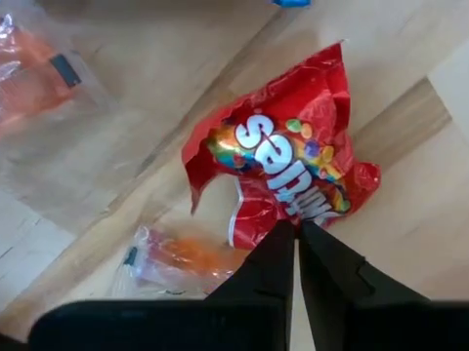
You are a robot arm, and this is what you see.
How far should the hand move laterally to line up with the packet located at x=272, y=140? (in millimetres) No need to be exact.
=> left: 9 mm
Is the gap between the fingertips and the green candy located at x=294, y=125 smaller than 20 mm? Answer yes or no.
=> no
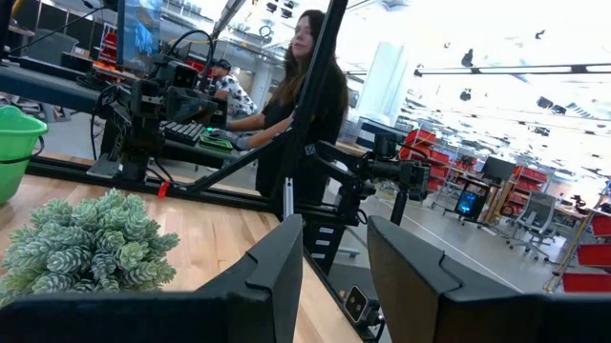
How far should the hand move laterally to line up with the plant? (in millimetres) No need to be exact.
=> left: 204 mm
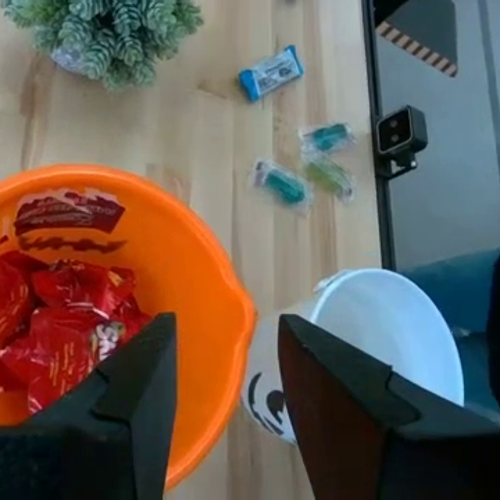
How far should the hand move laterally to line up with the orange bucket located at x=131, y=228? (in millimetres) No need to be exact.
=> left: 46 mm
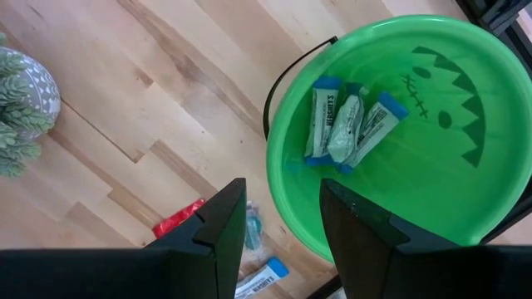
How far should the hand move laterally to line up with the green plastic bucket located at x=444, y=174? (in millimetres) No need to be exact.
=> right: 137 mm
